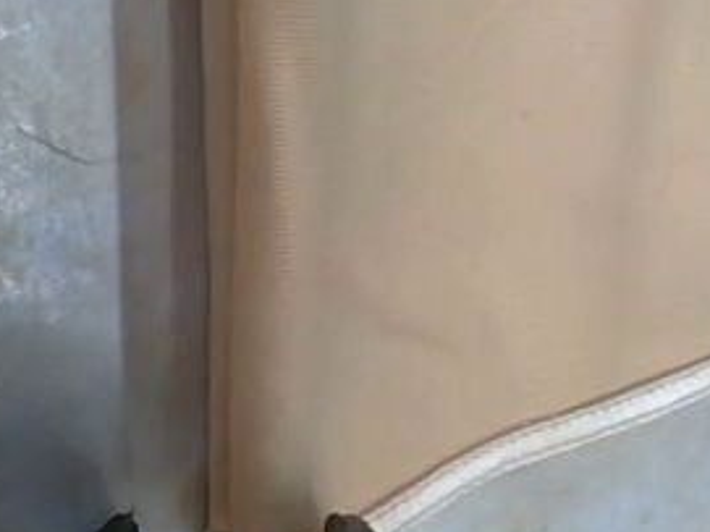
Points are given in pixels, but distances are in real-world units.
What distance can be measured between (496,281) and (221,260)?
5.0cm

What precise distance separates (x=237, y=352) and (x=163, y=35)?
40mm

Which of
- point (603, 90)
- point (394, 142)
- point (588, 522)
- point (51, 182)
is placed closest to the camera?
point (51, 182)

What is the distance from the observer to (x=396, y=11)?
0.147 meters

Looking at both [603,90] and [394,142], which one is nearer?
[394,142]

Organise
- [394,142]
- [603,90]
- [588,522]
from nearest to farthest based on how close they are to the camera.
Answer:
[394,142], [603,90], [588,522]

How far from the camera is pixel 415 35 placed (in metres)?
0.151

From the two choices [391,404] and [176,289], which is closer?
[176,289]

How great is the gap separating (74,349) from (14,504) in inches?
0.82

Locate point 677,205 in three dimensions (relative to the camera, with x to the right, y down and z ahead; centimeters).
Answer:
(5.4, -1.0, 20.2)

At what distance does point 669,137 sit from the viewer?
0.195 m

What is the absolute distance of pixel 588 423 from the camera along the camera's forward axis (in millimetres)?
198

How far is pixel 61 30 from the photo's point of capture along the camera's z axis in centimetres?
12.3

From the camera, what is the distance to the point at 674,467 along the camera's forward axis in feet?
0.774

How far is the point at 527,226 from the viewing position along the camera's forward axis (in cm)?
17.6

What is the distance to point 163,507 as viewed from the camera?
0.150 meters

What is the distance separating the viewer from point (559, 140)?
0.176m

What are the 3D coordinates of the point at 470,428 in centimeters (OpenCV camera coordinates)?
(1.8, 2.6, 18.0)

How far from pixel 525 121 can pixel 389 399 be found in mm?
45

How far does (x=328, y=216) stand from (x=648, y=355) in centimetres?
8.6

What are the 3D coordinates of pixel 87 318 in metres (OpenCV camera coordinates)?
(-0.032, 0.006, 0.134)

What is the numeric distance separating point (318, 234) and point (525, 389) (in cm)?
5.7

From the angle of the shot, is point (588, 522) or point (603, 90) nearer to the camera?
point (603, 90)
